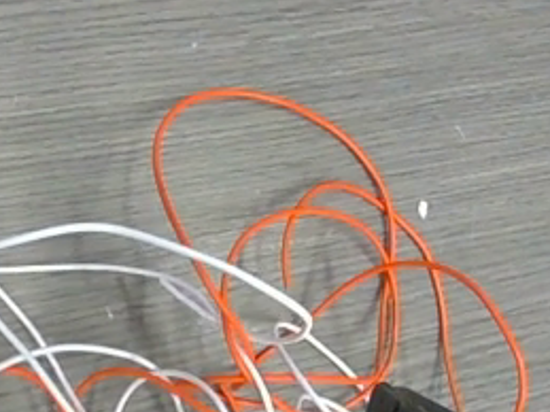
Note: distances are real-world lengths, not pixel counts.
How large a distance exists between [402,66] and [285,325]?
95mm

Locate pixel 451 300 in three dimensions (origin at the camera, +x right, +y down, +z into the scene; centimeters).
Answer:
(6.0, 3.3, 29.8)

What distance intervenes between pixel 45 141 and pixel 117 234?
1.35 inches

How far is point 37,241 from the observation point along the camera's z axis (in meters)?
0.24

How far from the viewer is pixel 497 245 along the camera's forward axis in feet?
1.01

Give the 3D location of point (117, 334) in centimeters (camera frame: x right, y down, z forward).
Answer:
(-4.7, 3.9, 24.6)

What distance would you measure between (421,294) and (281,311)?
53 mm

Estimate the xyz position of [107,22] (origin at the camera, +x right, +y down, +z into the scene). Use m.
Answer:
(-0.050, -0.054, 0.248)

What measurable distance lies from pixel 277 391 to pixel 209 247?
0.170 ft

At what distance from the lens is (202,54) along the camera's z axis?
0.26m

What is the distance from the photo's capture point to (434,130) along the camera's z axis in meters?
0.30

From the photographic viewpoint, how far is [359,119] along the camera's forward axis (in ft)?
0.93

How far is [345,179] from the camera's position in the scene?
0.28 meters

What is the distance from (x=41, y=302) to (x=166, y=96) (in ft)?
0.24

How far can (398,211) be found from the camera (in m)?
0.29

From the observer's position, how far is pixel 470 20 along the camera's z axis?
11.96 inches

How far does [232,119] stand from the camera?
0.868 feet
